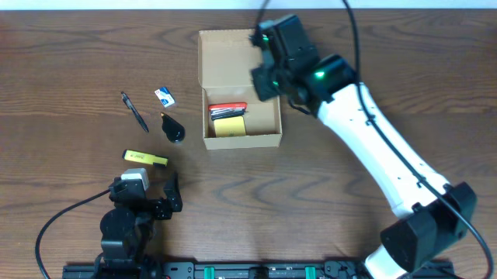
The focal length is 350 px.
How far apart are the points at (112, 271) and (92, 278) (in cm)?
3.3
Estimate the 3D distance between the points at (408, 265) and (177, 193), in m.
0.467
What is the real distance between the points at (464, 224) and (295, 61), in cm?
31.5
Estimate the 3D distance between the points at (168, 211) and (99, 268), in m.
0.160
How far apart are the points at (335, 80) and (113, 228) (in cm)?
42.0
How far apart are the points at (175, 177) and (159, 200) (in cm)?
8.2
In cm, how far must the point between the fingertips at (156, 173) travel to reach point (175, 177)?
5.3
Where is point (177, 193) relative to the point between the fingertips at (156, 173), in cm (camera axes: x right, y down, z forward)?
5.2, 4.0, -2.9
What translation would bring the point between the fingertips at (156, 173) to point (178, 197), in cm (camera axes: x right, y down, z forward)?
5.6, 4.8, -3.3
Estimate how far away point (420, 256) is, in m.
0.441
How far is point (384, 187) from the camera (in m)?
0.460
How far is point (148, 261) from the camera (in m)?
0.693
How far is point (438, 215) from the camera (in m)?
0.469
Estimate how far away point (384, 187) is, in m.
0.462
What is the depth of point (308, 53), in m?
0.536
